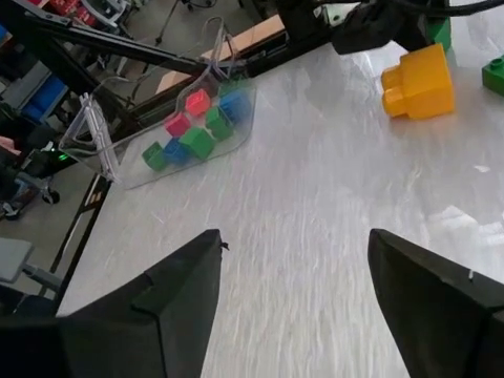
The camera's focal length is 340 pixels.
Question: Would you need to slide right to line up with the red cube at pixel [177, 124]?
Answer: no

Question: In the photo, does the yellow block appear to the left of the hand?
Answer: no

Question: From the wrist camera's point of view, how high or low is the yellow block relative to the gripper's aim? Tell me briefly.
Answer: Target offset 0.026 meters up.

